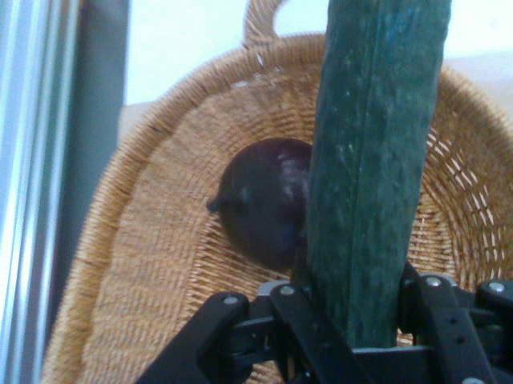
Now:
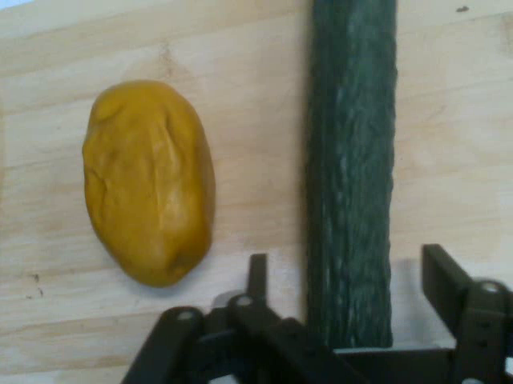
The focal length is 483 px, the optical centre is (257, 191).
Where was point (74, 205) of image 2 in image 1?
out of view
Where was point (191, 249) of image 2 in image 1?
out of view
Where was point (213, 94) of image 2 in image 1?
out of view
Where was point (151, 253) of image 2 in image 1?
out of view
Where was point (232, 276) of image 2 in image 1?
out of view
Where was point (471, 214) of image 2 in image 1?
out of view
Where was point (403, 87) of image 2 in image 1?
out of view
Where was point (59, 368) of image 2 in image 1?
out of view
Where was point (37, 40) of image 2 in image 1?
out of view
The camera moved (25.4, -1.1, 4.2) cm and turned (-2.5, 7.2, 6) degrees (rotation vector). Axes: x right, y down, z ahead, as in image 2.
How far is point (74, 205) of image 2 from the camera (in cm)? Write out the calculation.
Match in image 1: out of view, so can't triangulate
Estimated depth ≈ 26.4 cm
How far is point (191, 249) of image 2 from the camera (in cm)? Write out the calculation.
Match in image 1: out of view, so can't triangulate
Estimated depth ≈ 20.0 cm
